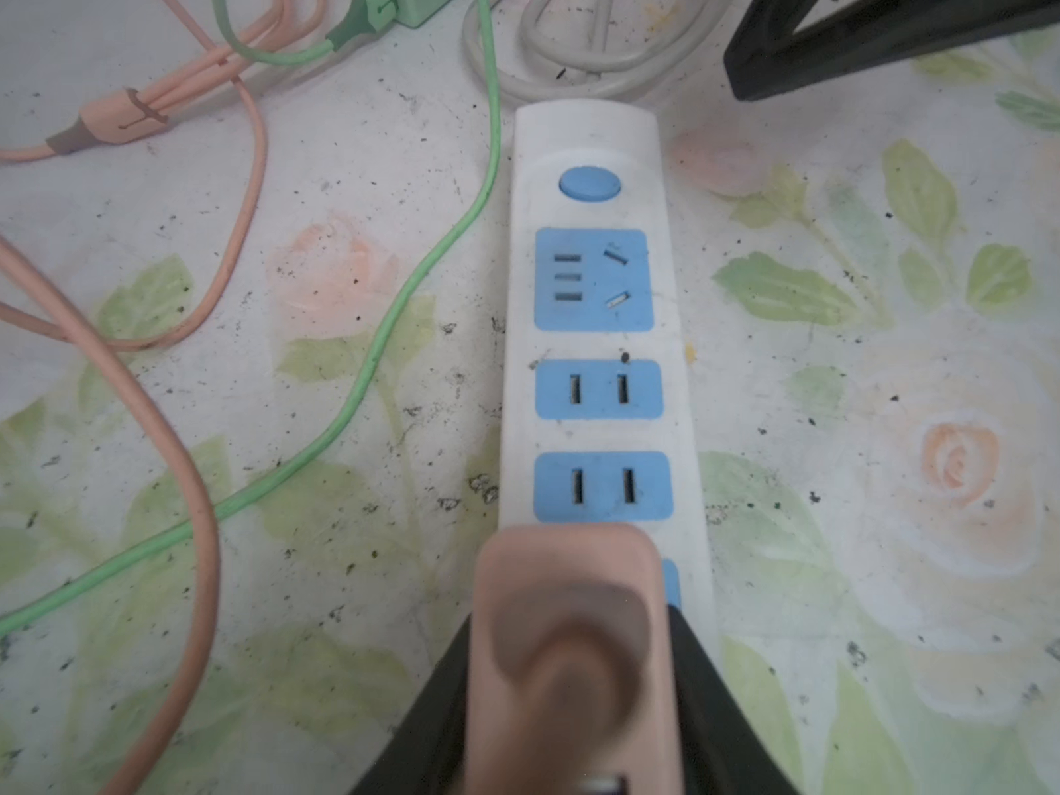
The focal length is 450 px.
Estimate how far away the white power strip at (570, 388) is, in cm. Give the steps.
True size ≈ 5.0 cm
Edge pixels: (504, 396), (686, 375)
Size in pixels = sqrt((686 - 504)^2 + (396 - 375)^2) = 183 px
Depth = focal length * true size / size in pixels = 450 * 5.0 / 183 = 12.3 cm
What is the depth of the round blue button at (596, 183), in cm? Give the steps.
True size ≈ 2.0 cm
Edge pixels: (560, 183), (621, 183)
Size in pixels = 621 - 560 = 61 px
Depth = focal length * true size / size in pixels = 450 * 2.0 / 61 = 14.8 cm
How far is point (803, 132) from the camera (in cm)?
20.0
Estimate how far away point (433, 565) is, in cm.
12.8
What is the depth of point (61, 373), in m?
0.14
